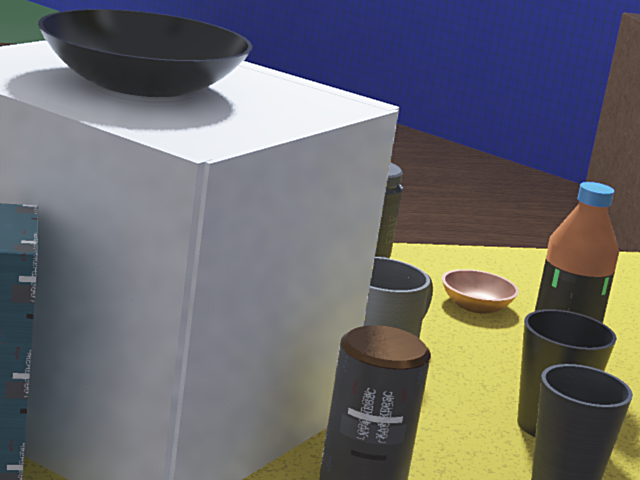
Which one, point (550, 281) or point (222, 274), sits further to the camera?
point (550, 281)

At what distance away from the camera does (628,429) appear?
3.784ft

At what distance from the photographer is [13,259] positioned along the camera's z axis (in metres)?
0.826

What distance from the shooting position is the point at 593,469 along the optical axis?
3.238 feet

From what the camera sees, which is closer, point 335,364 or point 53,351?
point 53,351

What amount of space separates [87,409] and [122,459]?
4.3 cm

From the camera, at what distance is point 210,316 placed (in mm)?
882

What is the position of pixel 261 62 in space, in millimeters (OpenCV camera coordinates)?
(-246, -745, 5574)

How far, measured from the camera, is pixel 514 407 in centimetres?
116.3

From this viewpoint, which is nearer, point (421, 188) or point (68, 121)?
point (68, 121)

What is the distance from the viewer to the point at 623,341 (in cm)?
133.6

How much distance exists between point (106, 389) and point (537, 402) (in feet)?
1.246

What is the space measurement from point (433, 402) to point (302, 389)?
17.0 cm

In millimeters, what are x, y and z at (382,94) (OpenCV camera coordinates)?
(246, -573, 5226)

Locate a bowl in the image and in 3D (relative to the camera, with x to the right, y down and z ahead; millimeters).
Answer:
[479,290], at (167, 53, 1391)

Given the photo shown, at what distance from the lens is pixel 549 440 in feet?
3.236

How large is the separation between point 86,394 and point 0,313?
0.371 ft

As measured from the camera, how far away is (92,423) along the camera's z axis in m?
0.927
